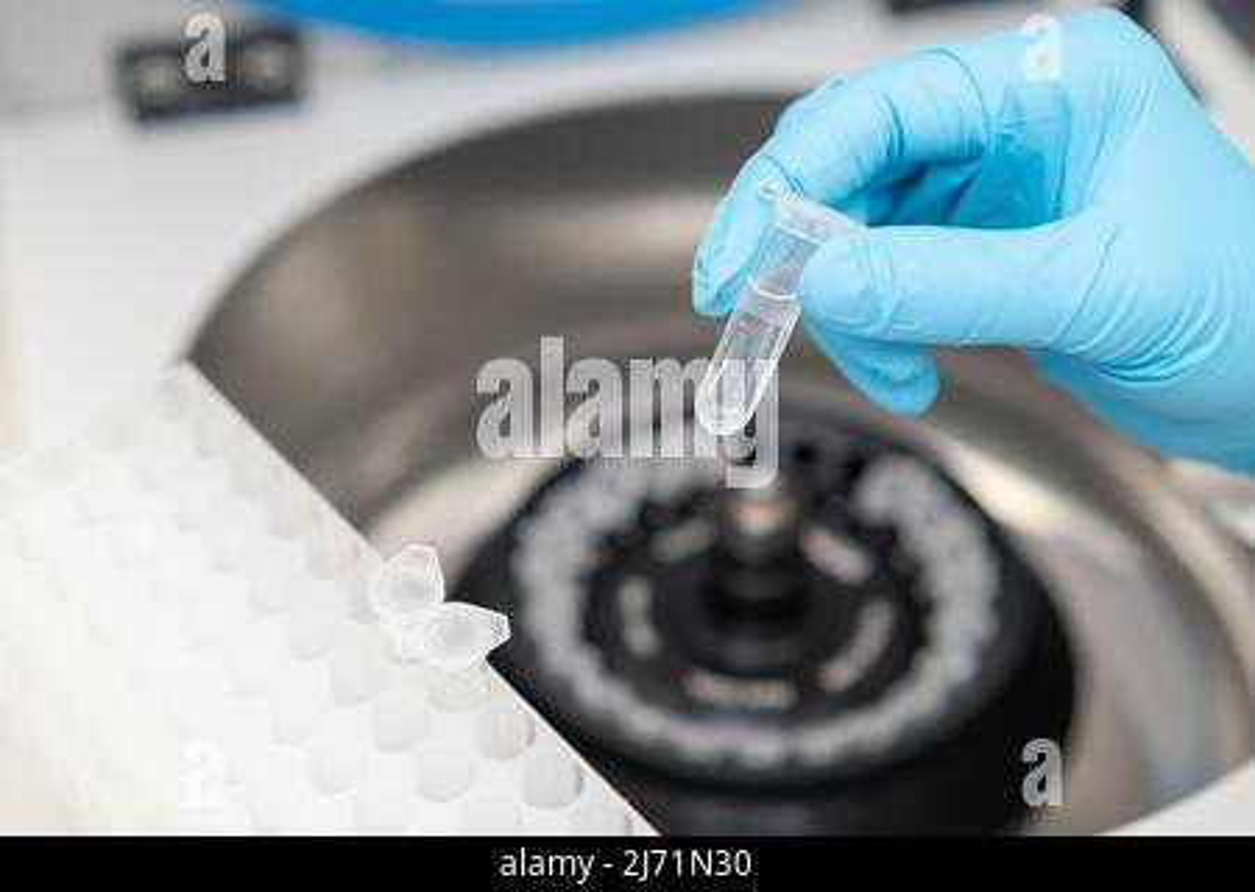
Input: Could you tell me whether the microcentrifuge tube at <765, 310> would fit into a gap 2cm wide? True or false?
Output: true
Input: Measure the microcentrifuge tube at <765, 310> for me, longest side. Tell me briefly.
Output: 3.9cm end to end.
